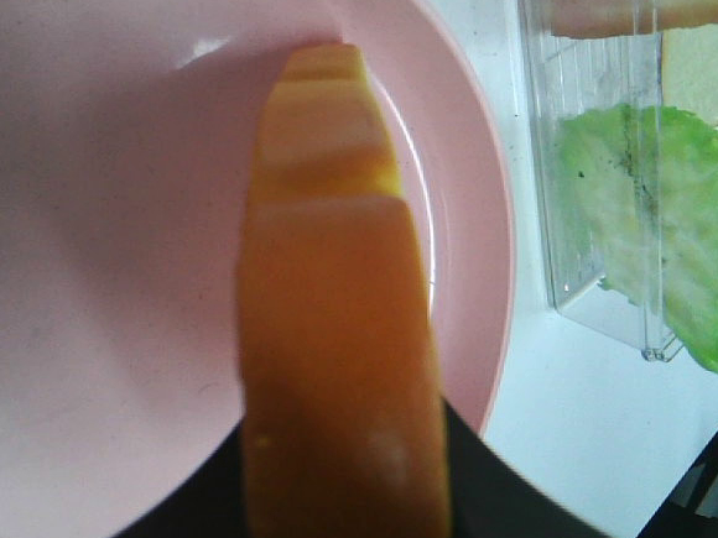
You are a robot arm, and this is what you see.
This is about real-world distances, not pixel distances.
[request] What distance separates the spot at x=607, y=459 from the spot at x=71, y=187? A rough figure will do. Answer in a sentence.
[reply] I'd say 333mm.
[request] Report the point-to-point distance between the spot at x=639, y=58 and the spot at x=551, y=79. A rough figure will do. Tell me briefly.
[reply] Straight line: 47mm.
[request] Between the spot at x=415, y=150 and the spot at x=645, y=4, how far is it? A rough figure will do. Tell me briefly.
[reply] About 83mm apart.
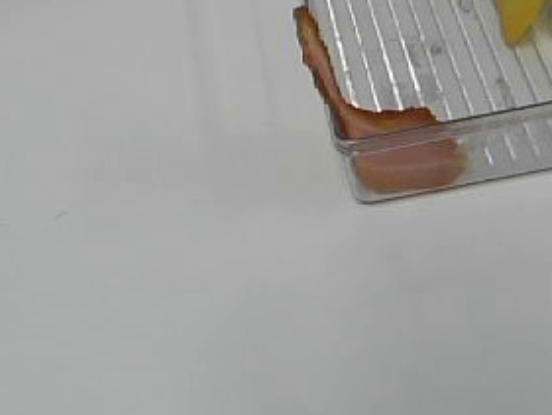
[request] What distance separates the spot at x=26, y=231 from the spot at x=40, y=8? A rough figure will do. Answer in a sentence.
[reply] I'd say 168mm.
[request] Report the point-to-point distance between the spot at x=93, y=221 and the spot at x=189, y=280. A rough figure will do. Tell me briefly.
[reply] Straight line: 63mm.
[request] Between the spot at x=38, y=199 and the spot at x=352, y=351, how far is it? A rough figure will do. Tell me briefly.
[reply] About 180mm apart.
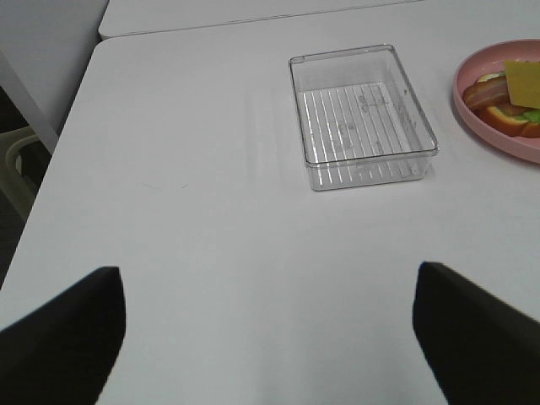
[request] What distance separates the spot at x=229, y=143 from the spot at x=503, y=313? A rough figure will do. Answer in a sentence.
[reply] I'd say 441mm.
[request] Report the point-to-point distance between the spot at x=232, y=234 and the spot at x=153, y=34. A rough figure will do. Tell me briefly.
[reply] Straight line: 429mm.
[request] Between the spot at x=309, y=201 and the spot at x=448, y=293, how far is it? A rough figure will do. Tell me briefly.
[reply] About 342mm apart.
